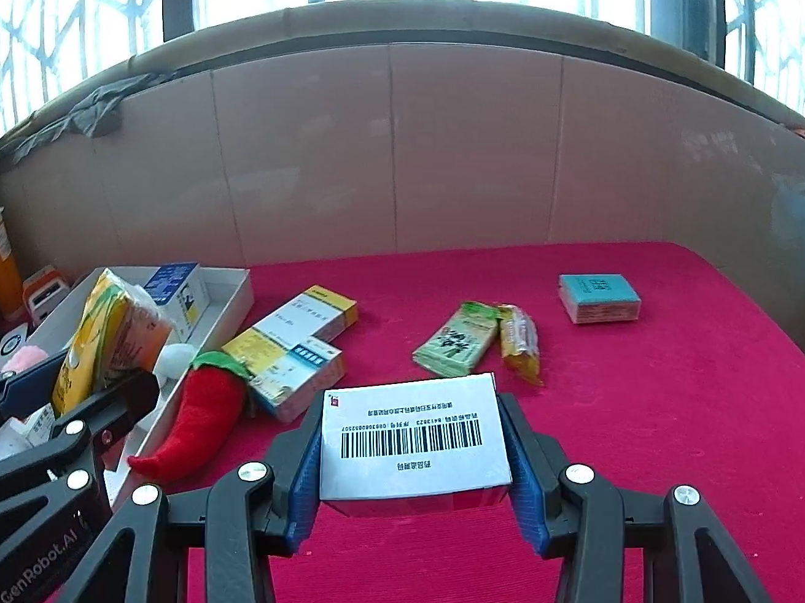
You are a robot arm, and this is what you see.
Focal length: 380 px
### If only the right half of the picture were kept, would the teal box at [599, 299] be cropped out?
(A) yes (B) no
(B) no

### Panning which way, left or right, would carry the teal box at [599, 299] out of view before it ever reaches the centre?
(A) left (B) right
(A) left

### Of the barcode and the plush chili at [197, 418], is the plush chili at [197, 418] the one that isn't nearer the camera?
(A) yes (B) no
(A) yes

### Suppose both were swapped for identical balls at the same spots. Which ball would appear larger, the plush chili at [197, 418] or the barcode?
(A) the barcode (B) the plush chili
(A) the barcode

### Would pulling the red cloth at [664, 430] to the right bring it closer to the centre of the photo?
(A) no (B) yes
(A) no

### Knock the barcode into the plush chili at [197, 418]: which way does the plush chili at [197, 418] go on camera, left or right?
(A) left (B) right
(A) left

